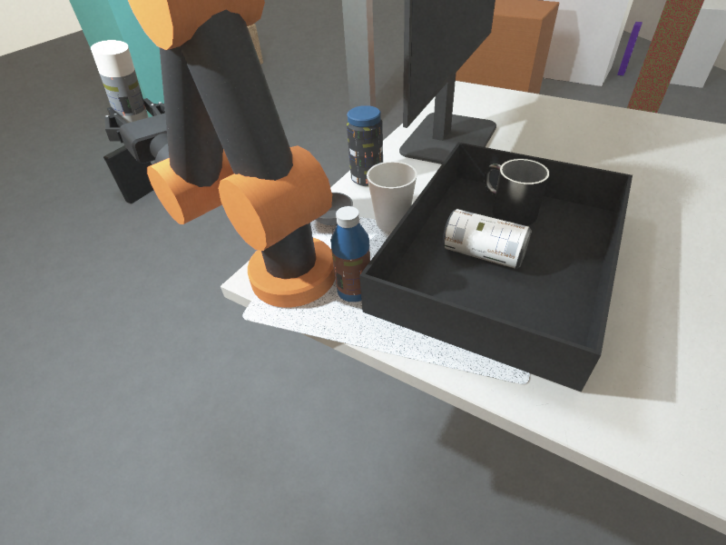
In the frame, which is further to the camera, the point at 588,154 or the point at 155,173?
the point at 588,154

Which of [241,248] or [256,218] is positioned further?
[241,248]

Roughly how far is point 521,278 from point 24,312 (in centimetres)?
169.9

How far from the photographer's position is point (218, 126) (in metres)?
0.527

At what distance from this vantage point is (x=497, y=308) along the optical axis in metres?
0.636

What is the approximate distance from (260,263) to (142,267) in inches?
48.78

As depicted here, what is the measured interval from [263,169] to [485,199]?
0.451 m

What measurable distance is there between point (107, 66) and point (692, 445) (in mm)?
1030

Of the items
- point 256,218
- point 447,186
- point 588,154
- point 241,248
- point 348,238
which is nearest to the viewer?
point 256,218

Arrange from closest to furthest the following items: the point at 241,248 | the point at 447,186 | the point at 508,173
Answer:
the point at 508,173 < the point at 447,186 < the point at 241,248

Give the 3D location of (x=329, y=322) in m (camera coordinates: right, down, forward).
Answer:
(-0.048, 0.071, 0.637)

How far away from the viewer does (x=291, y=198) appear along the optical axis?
1.838 feet

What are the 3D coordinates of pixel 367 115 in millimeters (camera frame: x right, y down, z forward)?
(9, -283, 801)

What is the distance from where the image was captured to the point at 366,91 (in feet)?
7.497

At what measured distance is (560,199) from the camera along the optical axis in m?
0.815

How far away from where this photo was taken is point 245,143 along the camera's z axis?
0.526m

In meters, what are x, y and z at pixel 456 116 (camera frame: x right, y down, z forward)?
(0.227, -0.376, 1.070)

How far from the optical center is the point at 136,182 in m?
2.014

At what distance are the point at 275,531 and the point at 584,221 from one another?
36.86 inches

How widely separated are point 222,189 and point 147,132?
1.051ft

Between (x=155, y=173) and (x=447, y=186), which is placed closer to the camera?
(x=155, y=173)

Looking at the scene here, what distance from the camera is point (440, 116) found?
0.954 metres

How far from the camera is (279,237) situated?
579mm
